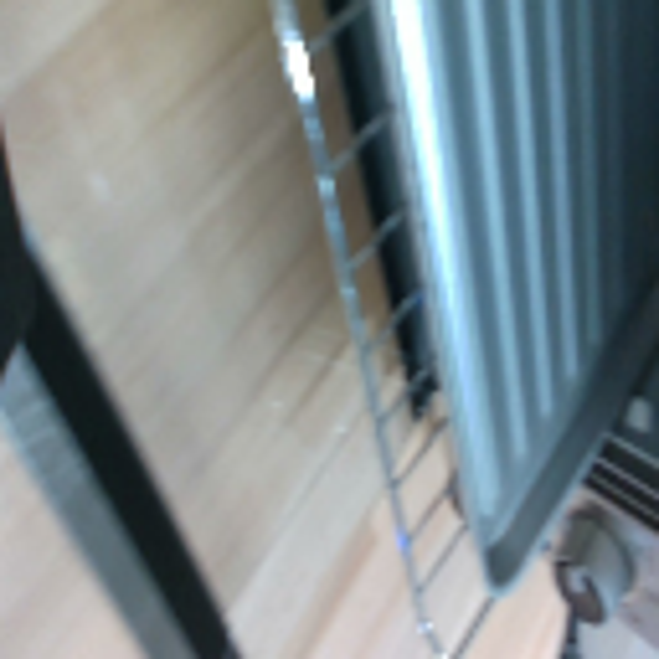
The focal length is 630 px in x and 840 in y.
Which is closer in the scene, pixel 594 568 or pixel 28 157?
pixel 28 157

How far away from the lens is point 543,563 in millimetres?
586

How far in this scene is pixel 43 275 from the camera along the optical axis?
20.7 cm

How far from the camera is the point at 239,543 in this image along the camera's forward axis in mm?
308

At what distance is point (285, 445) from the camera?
0.318 metres

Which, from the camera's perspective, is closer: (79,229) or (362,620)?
(79,229)

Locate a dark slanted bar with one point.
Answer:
(64, 414)

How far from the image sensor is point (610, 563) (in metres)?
0.312

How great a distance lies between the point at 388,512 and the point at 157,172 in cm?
22.8

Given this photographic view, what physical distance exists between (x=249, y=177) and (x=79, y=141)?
7.2cm

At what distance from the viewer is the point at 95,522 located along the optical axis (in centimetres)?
21.2

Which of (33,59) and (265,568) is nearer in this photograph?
(33,59)

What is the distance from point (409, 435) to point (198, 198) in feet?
0.621

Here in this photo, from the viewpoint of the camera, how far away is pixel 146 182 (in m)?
0.236

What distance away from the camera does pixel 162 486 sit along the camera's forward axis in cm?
26.8

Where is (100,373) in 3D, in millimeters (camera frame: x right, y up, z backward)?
(-85, -13, -235)

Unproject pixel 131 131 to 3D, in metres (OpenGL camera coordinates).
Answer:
(-0.071, 0.052, -0.228)

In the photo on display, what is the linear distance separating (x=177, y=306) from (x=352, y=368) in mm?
114

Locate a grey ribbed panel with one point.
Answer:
(517, 208)
